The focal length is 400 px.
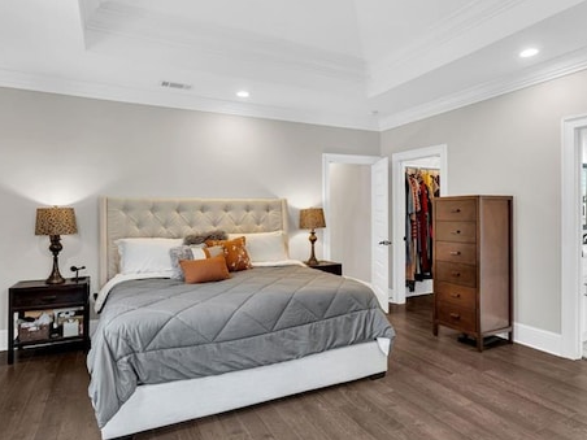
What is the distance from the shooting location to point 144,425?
238cm

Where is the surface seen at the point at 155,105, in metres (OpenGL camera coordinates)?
(-1.50, 1.25, -4.37)

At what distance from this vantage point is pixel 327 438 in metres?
2.33

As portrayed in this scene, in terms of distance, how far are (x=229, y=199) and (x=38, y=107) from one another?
2063mm

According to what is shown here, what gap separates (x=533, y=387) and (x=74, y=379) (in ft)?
11.4

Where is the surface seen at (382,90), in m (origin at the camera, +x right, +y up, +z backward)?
(0.96, 1.39, -4.22)

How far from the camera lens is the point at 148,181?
4.35 meters

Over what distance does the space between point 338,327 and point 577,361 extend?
2.17 meters

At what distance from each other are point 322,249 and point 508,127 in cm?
258

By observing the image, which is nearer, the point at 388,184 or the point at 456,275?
the point at 456,275

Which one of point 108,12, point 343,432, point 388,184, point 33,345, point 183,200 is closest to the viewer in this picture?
point 343,432

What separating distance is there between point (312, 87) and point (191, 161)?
1.58 metres

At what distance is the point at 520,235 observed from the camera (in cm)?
382

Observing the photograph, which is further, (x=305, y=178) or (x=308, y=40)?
(x=305, y=178)

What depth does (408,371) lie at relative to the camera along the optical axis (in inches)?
128

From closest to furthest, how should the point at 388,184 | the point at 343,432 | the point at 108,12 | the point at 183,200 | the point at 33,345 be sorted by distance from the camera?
1. the point at 343,432
2. the point at 108,12
3. the point at 33,345
4. the point at 183,200
5. the point at 388,184

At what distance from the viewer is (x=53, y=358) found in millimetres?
3638

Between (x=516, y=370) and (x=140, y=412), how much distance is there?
111 inches

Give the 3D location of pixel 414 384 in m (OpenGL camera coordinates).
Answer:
(0.91, -1.23, -3.00)

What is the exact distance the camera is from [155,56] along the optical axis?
3.47 m

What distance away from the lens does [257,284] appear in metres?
3.13

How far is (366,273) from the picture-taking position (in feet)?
19.9
